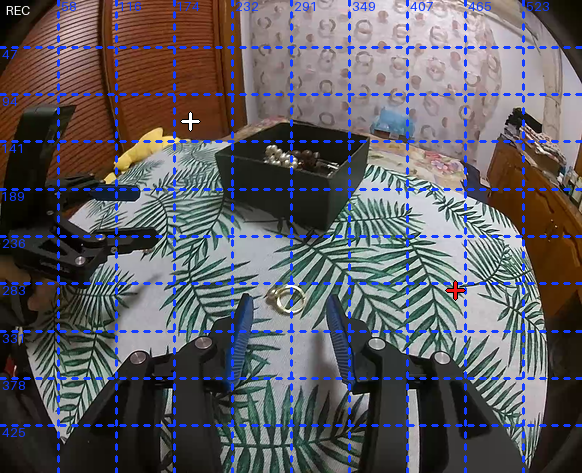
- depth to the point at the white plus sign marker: 100.7 centimeters
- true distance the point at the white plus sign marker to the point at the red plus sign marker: 131.5 centimeters
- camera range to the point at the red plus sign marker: 14.7 centimeters
